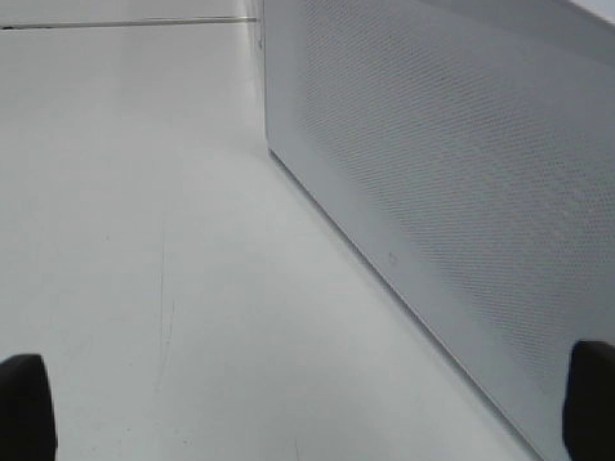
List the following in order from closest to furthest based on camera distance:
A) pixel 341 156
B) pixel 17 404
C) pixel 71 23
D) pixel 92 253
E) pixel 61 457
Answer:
pixel 17 404, pixel 61 457, pixel 341 156, pixel 92 253, pixel 71 23

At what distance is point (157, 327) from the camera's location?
1.402ft

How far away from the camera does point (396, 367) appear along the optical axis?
16.18 inches

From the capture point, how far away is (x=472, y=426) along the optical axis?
386 millimetres

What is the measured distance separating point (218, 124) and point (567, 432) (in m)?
0.481

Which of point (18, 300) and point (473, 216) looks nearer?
point (473, 216)

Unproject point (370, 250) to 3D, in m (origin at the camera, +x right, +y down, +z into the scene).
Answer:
(0.045, 0.014, 0.451)

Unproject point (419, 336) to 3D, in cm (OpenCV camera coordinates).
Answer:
(7.5, 7.1, 42.7)

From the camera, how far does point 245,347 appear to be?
0.419m

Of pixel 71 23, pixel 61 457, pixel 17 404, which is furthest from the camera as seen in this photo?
pixel 71 23

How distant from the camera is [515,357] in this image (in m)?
0.351

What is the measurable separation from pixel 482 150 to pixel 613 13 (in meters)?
0.091

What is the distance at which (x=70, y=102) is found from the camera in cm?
58.1

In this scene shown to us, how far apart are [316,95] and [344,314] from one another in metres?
0.150

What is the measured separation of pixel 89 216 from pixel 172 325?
123 millimetres

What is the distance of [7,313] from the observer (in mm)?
433

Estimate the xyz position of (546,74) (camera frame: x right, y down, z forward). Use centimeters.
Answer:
(9.5, -6.3, 25.4)

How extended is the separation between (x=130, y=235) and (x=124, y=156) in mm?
90

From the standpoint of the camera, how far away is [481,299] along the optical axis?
1.166 feet

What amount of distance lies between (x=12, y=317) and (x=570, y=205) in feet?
1.163

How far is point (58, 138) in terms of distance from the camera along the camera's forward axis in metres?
0.549

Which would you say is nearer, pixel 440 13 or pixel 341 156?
pixel 440 13

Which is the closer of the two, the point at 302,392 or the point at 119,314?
the point at 302,392
